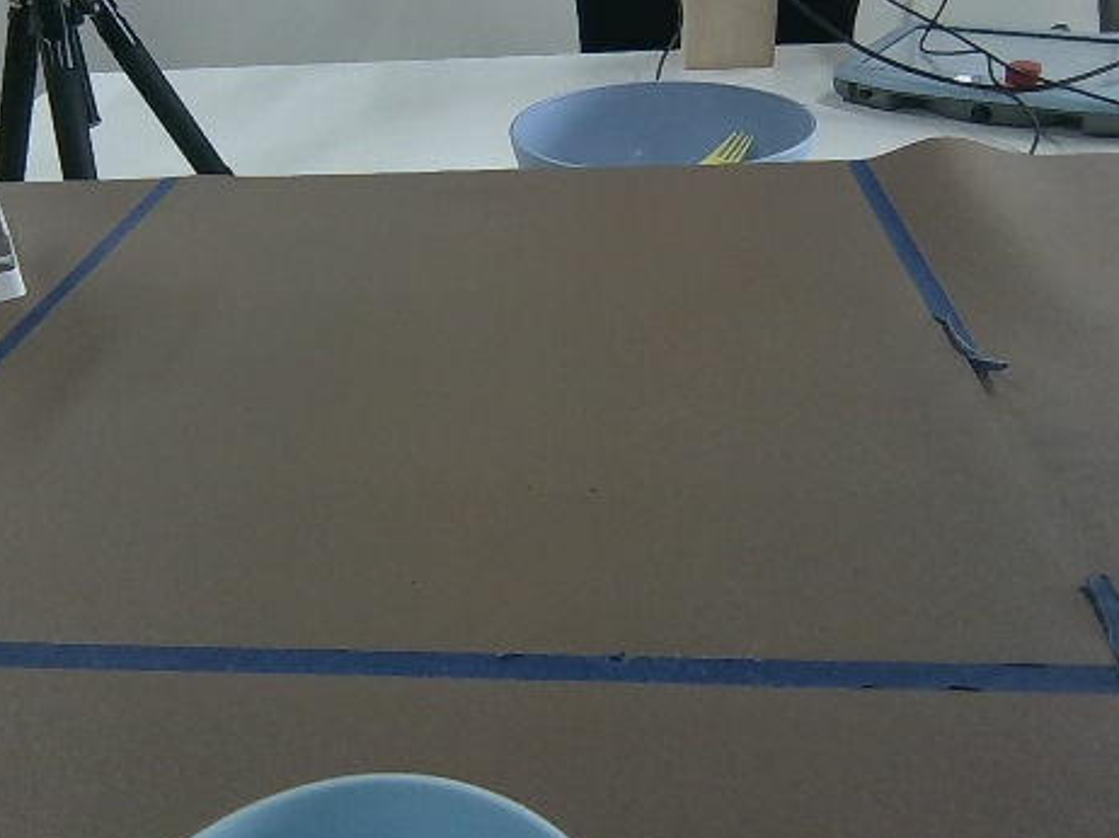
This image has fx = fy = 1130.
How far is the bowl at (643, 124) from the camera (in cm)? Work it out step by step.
Real span ≈ 19.5 cm
Edges: (511, 128), (811, 118)
Apparent span = sqrt((811 - 511)^2 + (128 - 118)^2) = 300 px
Distance from the camera = focal length * real span / apparent span = 1130 * 19.5 / 300 = 73.5 cm
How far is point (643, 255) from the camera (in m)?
0.536
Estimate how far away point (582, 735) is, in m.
0.285
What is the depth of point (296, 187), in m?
0.648
